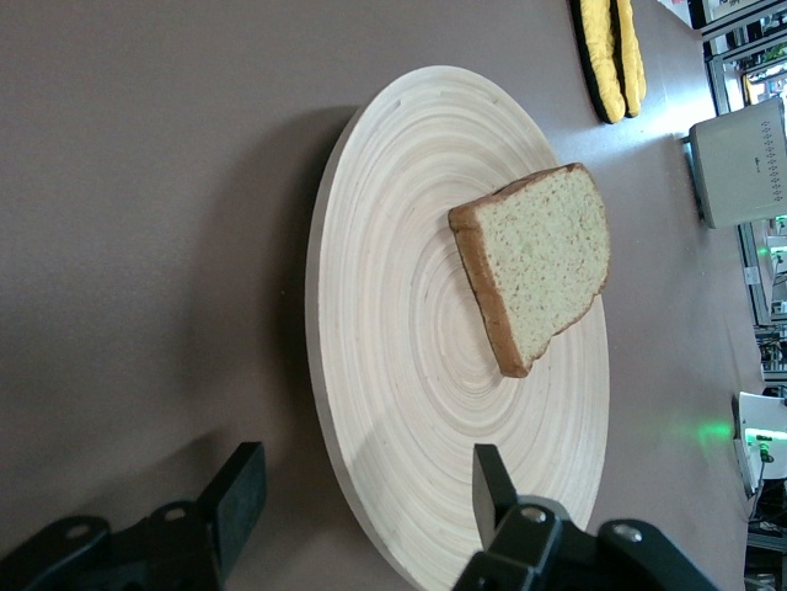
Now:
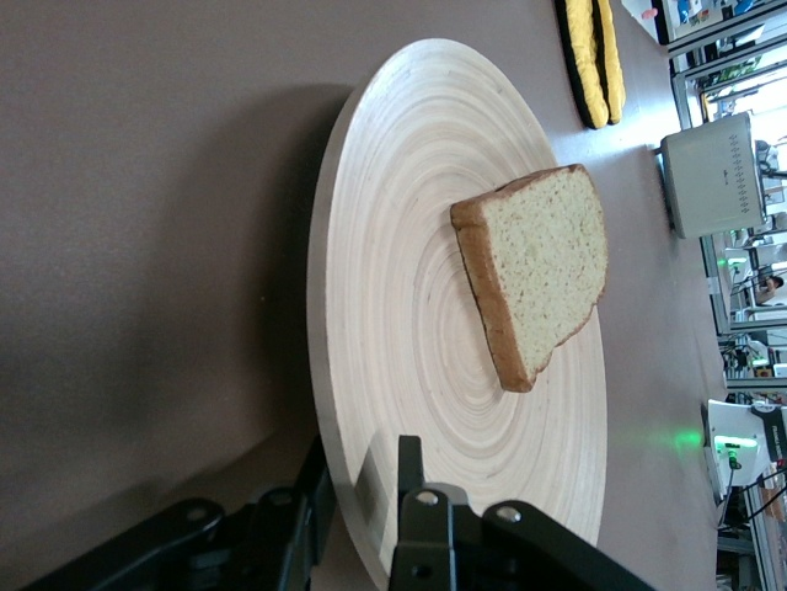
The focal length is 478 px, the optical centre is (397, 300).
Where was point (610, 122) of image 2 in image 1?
[628, 115]
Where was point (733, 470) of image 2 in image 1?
[764, 463]
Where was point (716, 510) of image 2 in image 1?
[746, 503]
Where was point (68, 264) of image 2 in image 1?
[130, 266]
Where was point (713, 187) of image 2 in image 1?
[745, 176]
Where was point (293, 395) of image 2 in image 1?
[308, 373]
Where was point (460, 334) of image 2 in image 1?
[461, 323]
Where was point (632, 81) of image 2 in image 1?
[658, 71]
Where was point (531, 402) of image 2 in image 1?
[532, 386]
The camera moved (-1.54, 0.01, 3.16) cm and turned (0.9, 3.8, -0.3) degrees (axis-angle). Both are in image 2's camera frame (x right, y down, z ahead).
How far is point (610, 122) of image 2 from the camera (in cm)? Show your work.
In image 1: (628, 115)
Lens distortion: small
With the camera's turn undone = (628, 115) rotated by (-0.9, -3.8, 0.3) degrees = (590, 130)
Disparity in x = 590 - 610 = -20 px
Pixels from centre = 590 - 397 = 193 px
Depth = (focal length * move right - pixels from centre * move ahead) / disparity = (478 * (-1.54) - 193 * 3.16) / (-20) = (-736.12 - 609.88) / (-20) = -1346 / (-20) = 67.3 cm
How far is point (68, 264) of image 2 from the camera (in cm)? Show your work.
In image 1: (130, 266)
Lens distortion: small
With the camera's turn undone = (130, 266) rotated by (-0.9, -3.8, 0.3) degrees = (87, 271)
Disparity in x = 87 - 68 = 19 px
Pixels from centre = 87 - 397 = -310 px
Depth = (focal length * move right - pixels from centre * move ahead) / disparity = (478 * (-1.54) - (-310) * 3.16) / 19 = (-736.12 - (-979.6)) / 19 = 243.48 / 19 = 12.8 cm
